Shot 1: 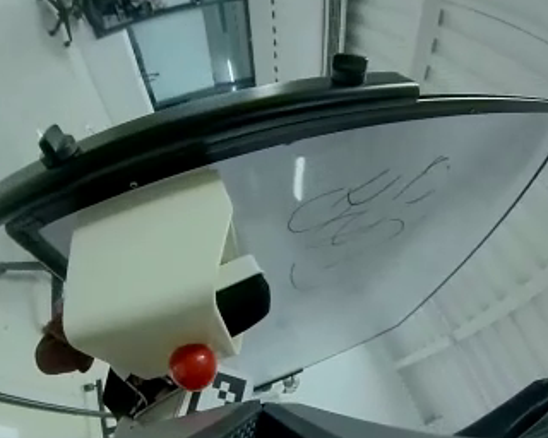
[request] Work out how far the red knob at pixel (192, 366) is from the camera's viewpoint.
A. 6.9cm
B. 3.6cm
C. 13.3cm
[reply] C
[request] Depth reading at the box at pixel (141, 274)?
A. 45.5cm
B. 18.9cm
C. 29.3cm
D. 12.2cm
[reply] D
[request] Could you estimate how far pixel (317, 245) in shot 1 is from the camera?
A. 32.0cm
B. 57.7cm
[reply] A
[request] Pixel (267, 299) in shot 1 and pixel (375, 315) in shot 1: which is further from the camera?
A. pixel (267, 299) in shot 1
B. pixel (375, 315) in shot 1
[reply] B
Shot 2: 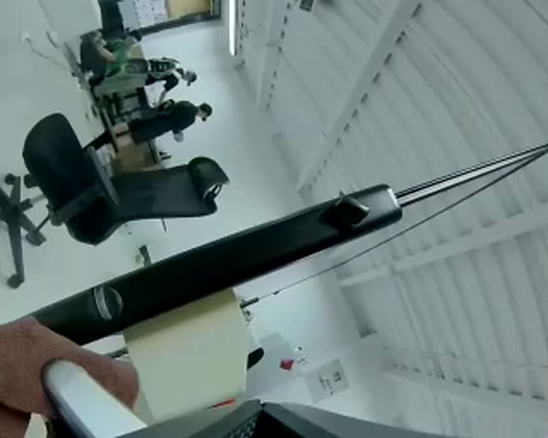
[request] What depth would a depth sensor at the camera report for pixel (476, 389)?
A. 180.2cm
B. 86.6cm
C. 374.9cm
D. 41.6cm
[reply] A
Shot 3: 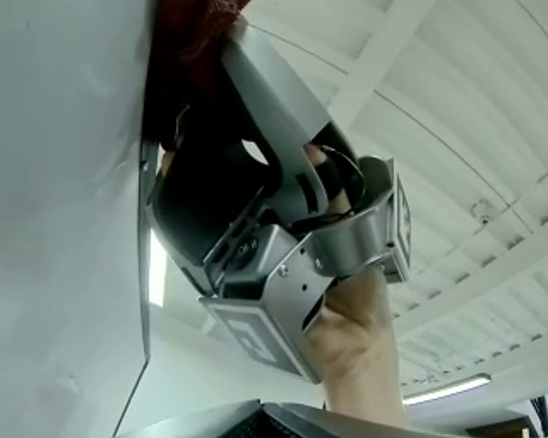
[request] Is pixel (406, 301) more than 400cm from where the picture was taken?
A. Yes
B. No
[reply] B
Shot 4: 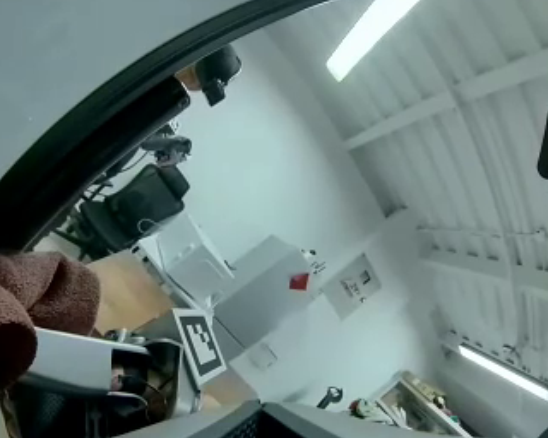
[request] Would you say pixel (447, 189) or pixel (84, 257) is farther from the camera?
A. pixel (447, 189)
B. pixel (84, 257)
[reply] A
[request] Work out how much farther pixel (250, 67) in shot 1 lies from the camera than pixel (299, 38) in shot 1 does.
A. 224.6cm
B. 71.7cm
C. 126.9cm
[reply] C
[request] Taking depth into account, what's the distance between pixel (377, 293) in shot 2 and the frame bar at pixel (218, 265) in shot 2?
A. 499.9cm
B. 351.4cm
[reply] B
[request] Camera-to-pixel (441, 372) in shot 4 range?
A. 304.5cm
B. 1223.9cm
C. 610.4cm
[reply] A
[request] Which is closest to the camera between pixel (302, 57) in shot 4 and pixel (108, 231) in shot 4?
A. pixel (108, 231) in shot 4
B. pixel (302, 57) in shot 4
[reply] A
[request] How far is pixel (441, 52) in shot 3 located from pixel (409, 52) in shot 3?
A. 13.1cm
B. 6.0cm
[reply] A
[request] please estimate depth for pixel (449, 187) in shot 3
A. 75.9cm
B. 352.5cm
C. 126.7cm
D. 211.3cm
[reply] C
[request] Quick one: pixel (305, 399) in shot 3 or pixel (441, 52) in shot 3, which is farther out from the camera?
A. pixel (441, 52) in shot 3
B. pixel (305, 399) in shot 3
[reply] B
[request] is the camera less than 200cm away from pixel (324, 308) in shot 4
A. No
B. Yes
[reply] A
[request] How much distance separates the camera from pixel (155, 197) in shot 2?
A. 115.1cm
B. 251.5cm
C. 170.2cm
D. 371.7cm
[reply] A
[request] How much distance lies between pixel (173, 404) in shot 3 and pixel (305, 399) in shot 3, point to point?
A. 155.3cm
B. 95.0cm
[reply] A
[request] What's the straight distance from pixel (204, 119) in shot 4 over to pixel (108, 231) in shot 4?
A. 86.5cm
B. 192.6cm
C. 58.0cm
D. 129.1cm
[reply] D
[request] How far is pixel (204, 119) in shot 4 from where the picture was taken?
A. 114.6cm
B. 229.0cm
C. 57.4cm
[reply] B
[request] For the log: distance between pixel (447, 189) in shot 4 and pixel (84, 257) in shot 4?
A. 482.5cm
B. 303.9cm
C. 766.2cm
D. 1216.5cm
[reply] B
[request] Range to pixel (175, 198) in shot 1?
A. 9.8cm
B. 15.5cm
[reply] B
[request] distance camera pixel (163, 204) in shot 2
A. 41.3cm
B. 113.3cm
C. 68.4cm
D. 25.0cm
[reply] B
